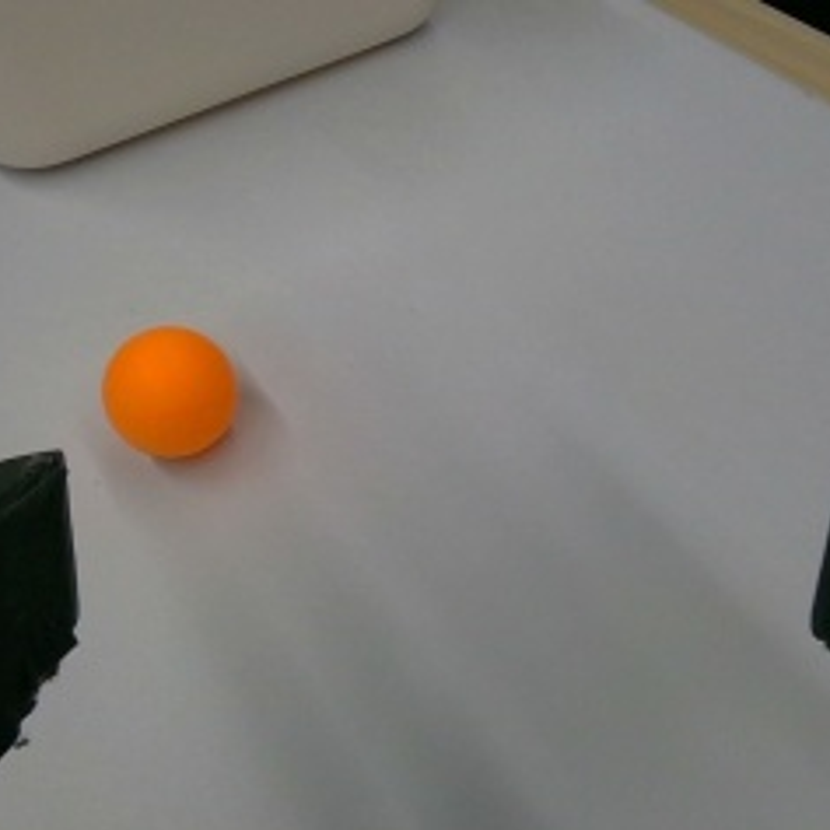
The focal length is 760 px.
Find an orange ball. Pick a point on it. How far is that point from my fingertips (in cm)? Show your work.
Where the fingertips would meet: pixel (426, 464), depth ≈ 11.2 cm
Orange ball: pixel (169, 376), depth ≈ 21.7 cm
Forward = object depth - fingertip depth = 21.7 - 11.2 = 10.5 cm
Right of the fingertips ≈ -6.5 cm
Down from the fingertips ≈ -1.9 cm
Straight-line distance = √(forward² + right² + down²) = √(10.5² + (-6.5)² + (-1.9)²) = 12.5 cm
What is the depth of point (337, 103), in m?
0.353
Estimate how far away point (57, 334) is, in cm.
27.3
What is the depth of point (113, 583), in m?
0.218
